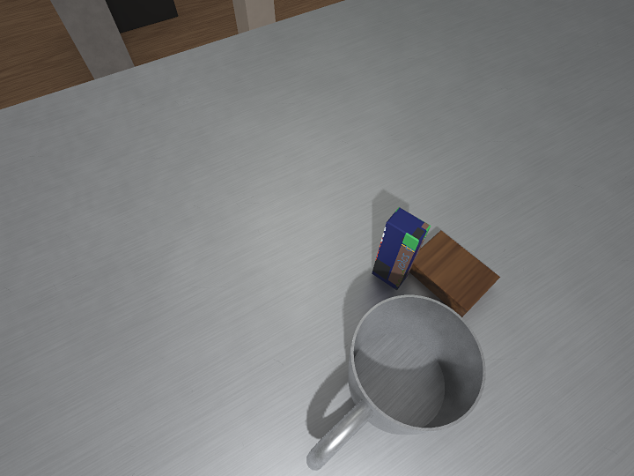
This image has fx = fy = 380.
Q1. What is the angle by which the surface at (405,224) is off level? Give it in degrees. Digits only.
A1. 0

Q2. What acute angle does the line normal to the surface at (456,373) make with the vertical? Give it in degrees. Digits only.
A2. 87

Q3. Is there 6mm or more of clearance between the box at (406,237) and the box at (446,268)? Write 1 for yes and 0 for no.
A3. 0

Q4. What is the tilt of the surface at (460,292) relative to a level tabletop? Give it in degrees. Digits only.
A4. 0

